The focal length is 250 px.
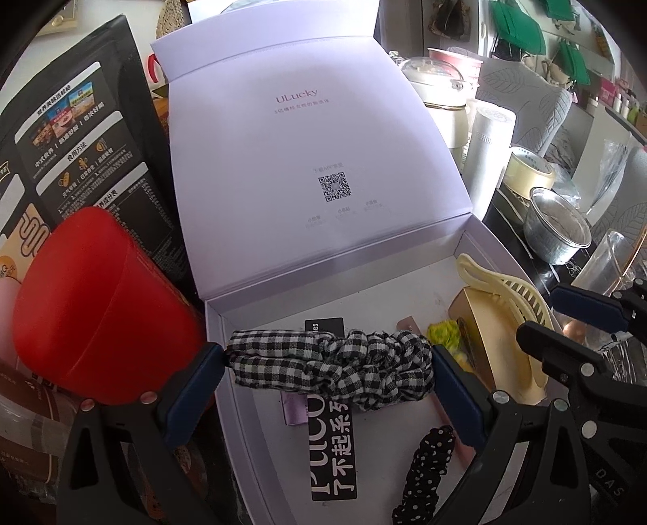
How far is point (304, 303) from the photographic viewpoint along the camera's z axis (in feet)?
0.637

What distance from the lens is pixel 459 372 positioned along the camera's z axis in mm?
80

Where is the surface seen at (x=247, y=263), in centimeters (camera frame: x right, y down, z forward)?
(-4.9, -0.6, 15.7)

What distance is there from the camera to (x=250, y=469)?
4.13 inches

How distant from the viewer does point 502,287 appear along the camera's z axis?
13.4cm

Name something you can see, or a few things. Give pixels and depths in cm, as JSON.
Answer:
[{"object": "checked scrunchie", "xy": [332, 366], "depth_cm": 9.0}, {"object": "box", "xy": [239, 408], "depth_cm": 13.4}]

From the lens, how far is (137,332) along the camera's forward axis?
0.093 m

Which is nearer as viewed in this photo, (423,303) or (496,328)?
(496,328)

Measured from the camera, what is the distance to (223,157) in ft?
0.516

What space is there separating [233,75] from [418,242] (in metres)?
0.222

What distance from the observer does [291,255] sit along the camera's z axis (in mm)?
160

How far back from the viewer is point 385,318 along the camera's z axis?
0.192 metres

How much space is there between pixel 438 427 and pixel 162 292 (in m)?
0.200

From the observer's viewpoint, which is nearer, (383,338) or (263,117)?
(383,338)

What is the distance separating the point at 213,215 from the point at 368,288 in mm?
137

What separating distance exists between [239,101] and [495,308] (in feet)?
0.832

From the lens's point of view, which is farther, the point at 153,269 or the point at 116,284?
the point at 153,269

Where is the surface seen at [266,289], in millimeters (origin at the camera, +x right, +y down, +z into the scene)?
(-38, 11, 166)
